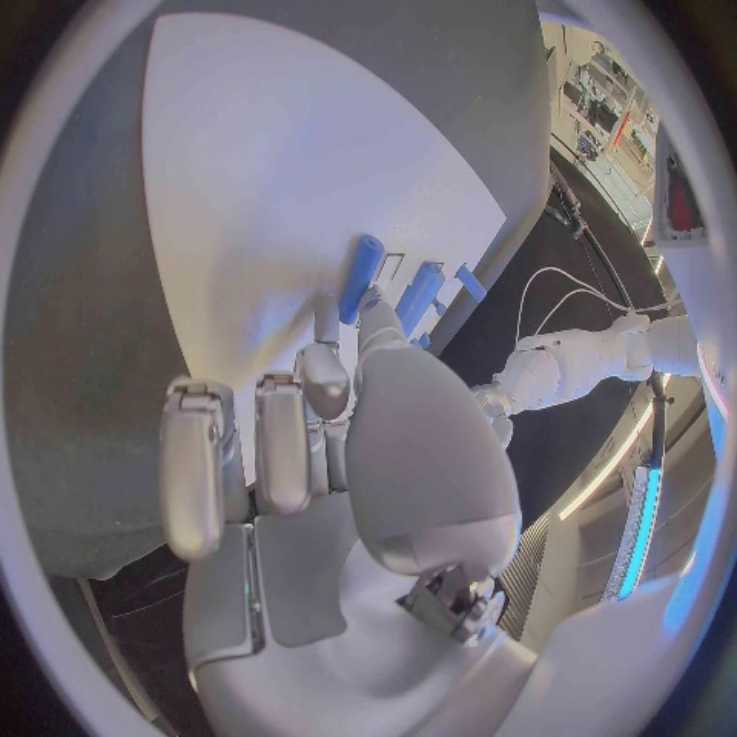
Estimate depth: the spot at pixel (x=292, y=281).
approximately 10.2 cm
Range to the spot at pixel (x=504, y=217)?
approximately 23.9 cm
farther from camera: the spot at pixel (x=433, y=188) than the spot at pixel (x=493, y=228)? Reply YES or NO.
NO
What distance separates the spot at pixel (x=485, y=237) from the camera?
approximately 23.9 cm
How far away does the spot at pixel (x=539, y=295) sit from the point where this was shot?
approximately 55.3 cm
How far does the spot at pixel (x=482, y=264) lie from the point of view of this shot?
approximately 33.0 cm
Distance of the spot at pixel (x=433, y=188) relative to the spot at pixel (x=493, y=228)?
approximately 19.7 cm
